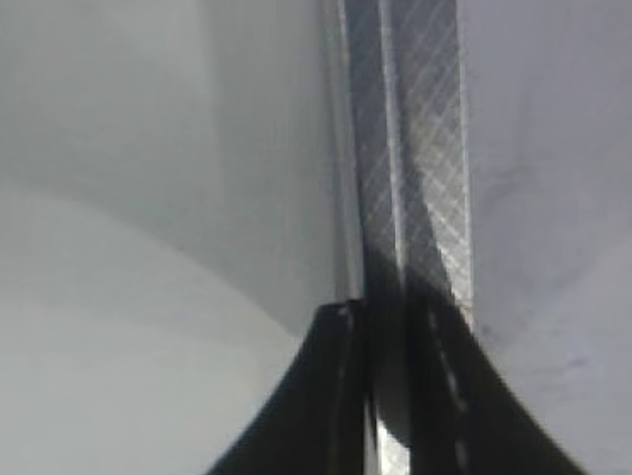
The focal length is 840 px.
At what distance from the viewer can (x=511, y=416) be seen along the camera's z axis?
88 millimetres

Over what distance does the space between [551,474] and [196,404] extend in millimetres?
67

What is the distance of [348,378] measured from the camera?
0.097 meters

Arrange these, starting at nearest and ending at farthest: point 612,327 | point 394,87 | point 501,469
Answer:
point 501,469, point 394,87, point 612,327

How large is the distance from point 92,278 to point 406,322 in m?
0.044

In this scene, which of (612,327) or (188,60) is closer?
(188,60)

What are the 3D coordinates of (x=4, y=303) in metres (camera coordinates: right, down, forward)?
(-0.042, 0.009, 0.121)

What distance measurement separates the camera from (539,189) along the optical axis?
0.382 ft

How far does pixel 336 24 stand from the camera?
0.104 m

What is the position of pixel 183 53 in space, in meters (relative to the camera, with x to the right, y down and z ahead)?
(-0.017, -0.024, 0.108)

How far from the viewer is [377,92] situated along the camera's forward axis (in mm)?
107

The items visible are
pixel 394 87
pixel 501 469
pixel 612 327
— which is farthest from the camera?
pixel 612 327

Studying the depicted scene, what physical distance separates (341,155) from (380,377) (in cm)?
3.3

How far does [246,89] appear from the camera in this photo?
10.8 cm

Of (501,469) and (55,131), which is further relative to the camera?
(55,131)

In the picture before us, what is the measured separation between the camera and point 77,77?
0.109 metres

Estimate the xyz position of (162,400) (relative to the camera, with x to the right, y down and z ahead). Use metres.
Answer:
(-0.023, 0.024, 0.131)

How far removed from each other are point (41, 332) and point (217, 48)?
4.8 centimetres

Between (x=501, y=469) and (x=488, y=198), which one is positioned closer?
(x=501, y=469)

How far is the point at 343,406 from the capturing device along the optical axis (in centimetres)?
9.2

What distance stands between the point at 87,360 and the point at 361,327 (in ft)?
0.136

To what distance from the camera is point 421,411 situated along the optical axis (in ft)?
0.324

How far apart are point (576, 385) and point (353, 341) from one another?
0.046 m
